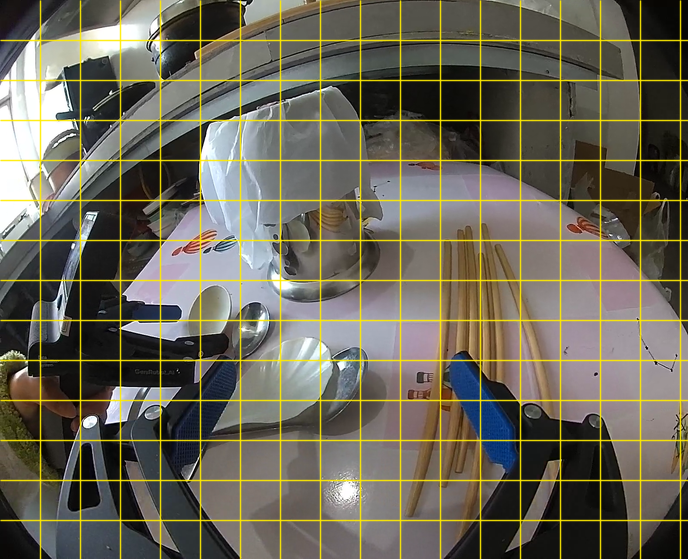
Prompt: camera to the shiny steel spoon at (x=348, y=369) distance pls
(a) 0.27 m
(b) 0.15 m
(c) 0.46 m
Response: b

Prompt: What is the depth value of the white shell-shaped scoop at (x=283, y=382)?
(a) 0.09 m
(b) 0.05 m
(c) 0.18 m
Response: c

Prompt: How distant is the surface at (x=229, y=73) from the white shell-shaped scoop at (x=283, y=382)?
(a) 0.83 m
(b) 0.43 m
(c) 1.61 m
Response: b

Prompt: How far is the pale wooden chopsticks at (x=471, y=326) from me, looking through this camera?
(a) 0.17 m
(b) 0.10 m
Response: a

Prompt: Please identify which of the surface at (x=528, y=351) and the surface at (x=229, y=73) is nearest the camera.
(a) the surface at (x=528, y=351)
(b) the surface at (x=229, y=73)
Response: a

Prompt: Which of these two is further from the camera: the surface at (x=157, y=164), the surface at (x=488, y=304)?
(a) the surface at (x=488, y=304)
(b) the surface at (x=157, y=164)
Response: b

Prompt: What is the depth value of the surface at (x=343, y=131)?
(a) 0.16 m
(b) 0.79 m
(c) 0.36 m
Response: a

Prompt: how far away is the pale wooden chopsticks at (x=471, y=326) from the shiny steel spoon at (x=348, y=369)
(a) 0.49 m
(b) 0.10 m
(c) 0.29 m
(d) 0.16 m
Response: b

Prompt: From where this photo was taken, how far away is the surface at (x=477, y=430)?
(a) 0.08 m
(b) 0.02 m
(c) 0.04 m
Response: a

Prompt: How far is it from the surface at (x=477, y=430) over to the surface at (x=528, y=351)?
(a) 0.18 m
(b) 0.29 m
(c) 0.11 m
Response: c

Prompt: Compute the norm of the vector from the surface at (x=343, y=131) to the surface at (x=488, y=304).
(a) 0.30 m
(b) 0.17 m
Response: b

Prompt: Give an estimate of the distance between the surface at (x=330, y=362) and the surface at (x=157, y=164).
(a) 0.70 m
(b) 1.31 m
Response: b

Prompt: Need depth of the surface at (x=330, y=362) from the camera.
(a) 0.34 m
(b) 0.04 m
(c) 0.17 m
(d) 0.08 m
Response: c

